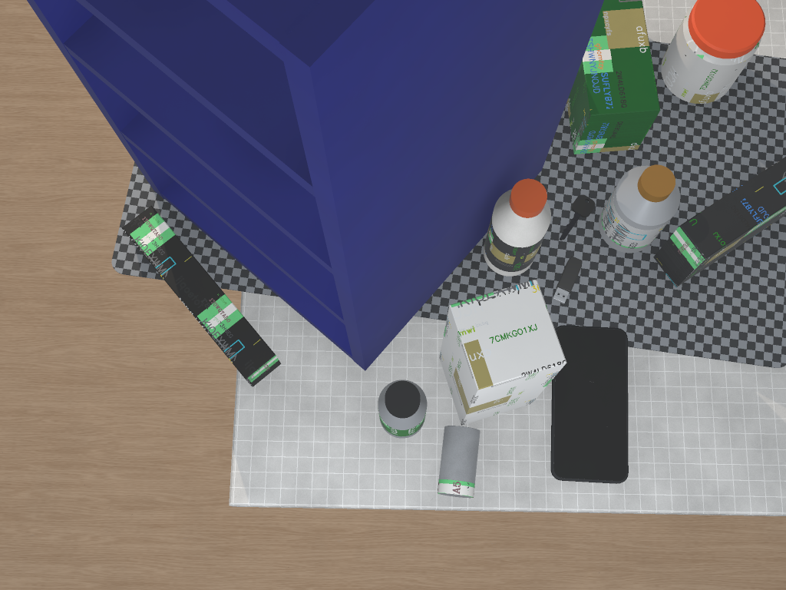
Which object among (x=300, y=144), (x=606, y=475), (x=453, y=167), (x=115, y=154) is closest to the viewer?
(x=300, y=144)

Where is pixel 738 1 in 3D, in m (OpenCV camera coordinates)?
(0.320, -0.272, 0.913)

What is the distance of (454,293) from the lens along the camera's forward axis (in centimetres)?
95.3

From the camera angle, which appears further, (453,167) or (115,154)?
(115,154)

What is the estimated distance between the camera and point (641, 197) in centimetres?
86.9

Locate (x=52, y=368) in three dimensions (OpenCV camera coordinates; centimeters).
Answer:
(-64.7, 13.9, 187.4)

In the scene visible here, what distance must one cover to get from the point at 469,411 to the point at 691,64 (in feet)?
1.31

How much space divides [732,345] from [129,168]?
4.522ft

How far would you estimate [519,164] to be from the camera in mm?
856

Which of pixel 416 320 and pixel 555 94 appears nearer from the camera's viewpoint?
pixel 555 94

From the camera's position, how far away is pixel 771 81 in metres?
1.01

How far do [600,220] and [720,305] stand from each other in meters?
0.14

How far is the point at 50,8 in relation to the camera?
64.8cm

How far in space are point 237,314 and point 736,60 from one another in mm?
519

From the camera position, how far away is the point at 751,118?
998mm

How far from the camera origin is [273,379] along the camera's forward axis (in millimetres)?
935

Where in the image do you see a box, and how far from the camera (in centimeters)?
(500, 351), 73.4 centimeters

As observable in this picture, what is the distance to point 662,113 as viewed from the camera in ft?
3.28
